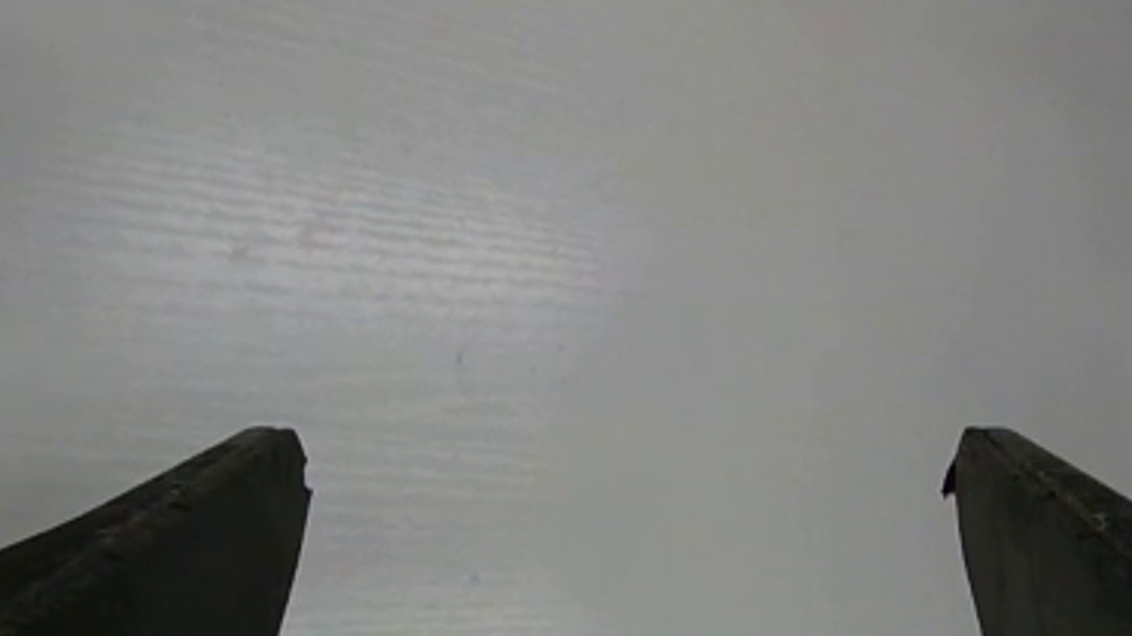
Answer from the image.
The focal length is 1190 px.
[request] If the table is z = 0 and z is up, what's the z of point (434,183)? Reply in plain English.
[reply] It's 0.0cm up.
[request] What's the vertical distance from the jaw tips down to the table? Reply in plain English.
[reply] The tips are 14.6cm up.
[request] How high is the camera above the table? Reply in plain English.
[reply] It's 26.3cm up.
